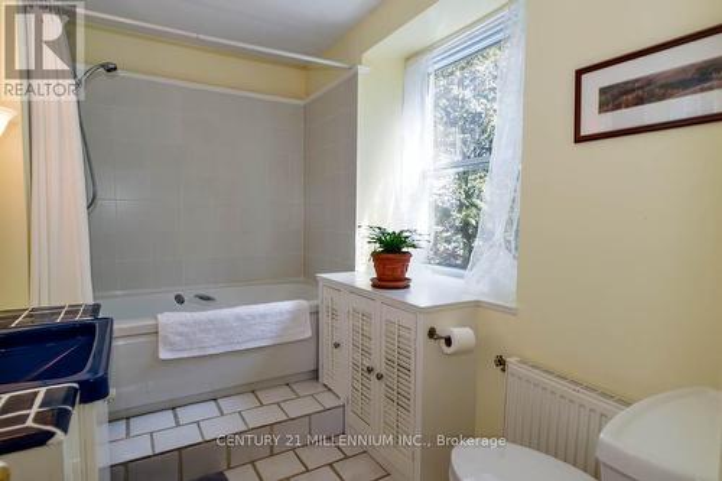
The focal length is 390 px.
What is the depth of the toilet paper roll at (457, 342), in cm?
151.0
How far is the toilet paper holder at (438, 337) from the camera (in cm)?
154.3
